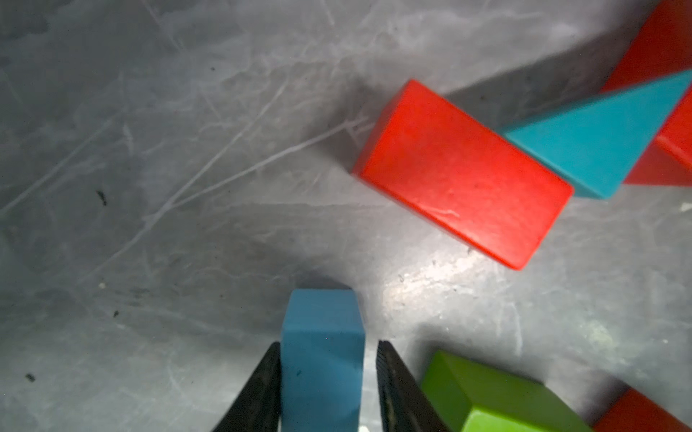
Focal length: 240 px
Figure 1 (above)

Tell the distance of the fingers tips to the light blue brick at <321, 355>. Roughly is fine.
2 cm.
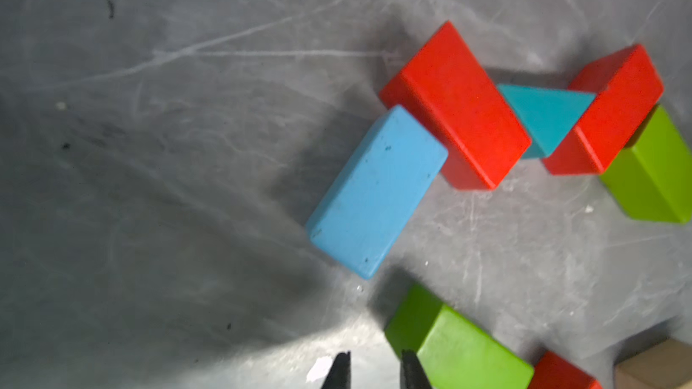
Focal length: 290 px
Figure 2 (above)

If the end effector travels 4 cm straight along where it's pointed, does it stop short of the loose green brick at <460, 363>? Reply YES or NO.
NO.
